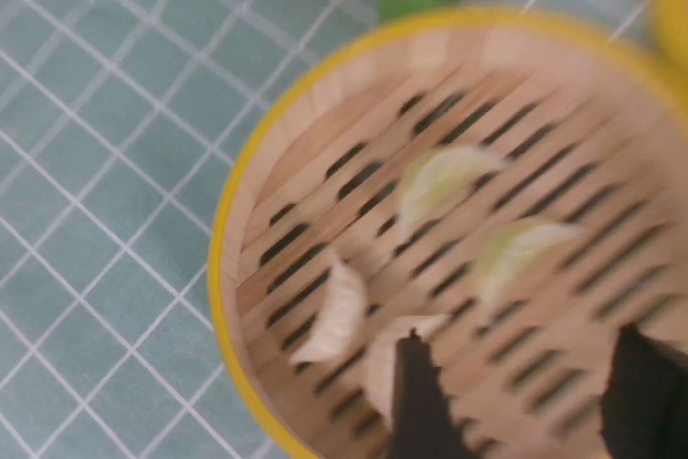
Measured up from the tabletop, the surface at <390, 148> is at 41 millimeters.
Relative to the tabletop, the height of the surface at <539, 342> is 41 millimeters.
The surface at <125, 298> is 0 millimeters above the tabletop.
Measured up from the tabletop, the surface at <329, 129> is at 44 millimeters.
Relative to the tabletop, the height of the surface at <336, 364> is 44 millimeters.
